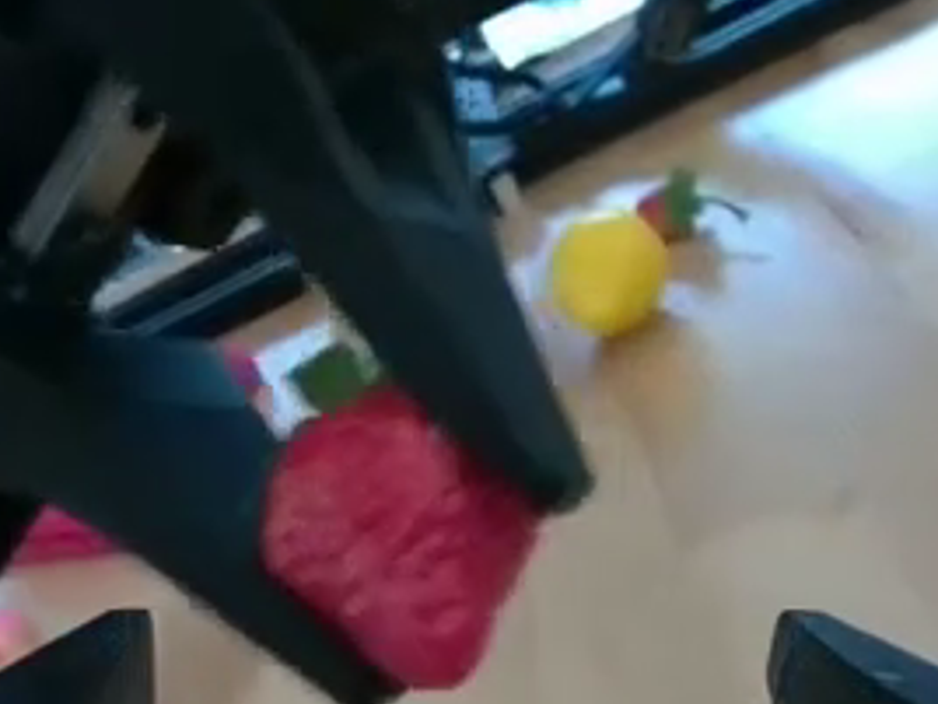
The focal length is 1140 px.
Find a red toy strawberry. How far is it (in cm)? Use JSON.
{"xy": [400, 530], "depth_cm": 11.8}
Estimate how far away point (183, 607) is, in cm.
43.1
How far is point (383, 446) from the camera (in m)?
0.122
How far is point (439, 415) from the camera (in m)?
0.122
